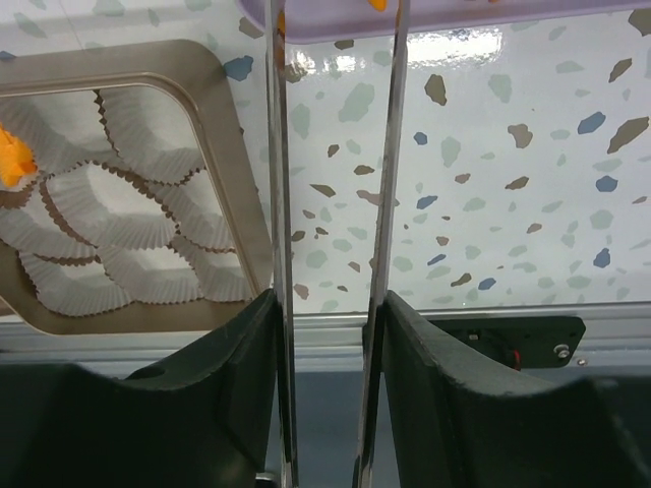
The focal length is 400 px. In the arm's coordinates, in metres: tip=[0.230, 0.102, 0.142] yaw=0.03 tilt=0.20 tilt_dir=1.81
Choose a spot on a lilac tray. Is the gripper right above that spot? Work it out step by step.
Lilac tray: pixel (312, 20)
Where the gripper would land: (340, 144)
Error right in the picture ~ -0.015 m
Error up in the picture ~ 0.071 m
Picture right, in the arm's axes = (cos(yaw), sin(yaw)) = (cos(0.03), sin(0.03)) = (1.000, 0.030)
Picture up, in the arm's axes = (-sin(yaw), cos(yaw)) = (-0.030, 1.000)
Move = error right * picture right + error up * picture up = -0.015 * (1.000, 0.030) + 0.071 * (-0.030, 1.000) = (-0.017, 0.071) m
Target = tip + move = (0.230, 0.102) + (-0.017, 0.071) = (0.213, 0.173) m
Length of the move = sqrt((-0.017)**2 + 0.071**2) = 0.073 m
Lined up (within 0.02 m)? 0.073 >= 0.02, so no
